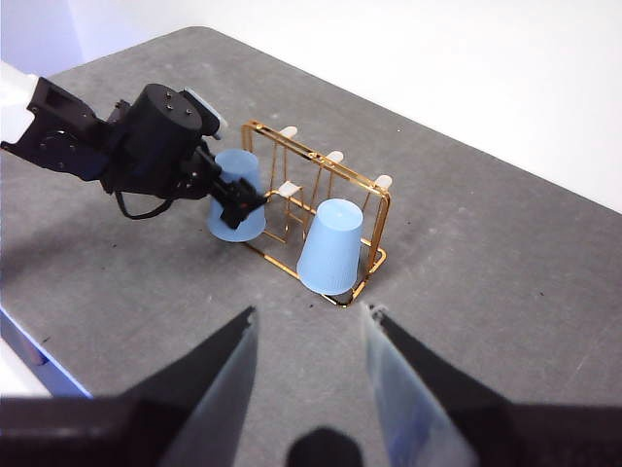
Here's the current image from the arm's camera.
Input: The rack at (x=332, y=161) within 90 centimeters of the fingers' ends? (yes/no)
Output: yes
